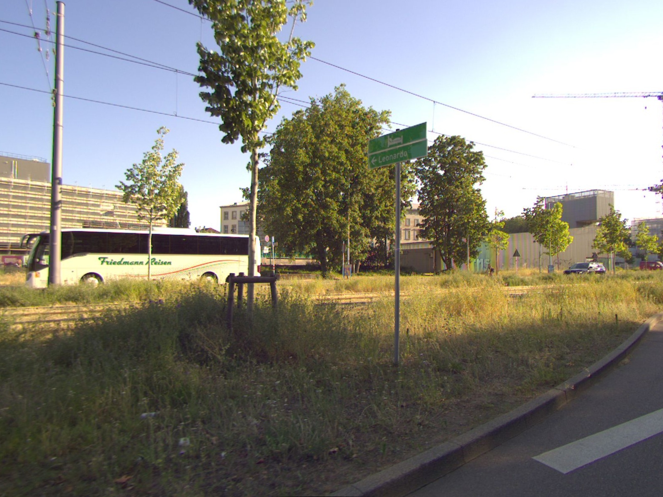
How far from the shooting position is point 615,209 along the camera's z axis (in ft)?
114

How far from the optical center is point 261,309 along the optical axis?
551 centimetres

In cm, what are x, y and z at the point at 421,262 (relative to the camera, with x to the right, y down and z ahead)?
(1263, 187, 5736)

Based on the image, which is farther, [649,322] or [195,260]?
[195,260]

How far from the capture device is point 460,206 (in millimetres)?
24679

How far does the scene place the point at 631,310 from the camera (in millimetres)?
11153

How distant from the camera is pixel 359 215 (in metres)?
42.1

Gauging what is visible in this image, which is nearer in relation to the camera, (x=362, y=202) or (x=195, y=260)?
(x=195, y=260)

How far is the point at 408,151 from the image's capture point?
16.8 ft

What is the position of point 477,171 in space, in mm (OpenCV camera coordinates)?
(16503, -8425, 46621)

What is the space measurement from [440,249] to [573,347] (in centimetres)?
4915

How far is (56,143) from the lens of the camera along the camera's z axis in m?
14.0

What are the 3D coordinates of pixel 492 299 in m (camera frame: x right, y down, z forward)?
(3.78, 1.16, 9.67)

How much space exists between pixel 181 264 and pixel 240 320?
19105 millimetres

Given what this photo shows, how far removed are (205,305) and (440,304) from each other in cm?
596

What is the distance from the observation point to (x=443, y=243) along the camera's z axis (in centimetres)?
4794

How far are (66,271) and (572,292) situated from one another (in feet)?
72.6

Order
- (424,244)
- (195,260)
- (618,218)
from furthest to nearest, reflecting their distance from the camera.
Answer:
(424,244) → (618,218) → (195,260)

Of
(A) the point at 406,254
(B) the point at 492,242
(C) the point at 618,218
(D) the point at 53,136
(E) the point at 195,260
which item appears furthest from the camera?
(A) the point at 406,254

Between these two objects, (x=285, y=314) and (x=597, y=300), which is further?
(x=597, y=300)

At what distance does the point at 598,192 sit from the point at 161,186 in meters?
74.6

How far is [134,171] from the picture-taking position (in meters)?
15.5

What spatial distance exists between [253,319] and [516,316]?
5.71 m
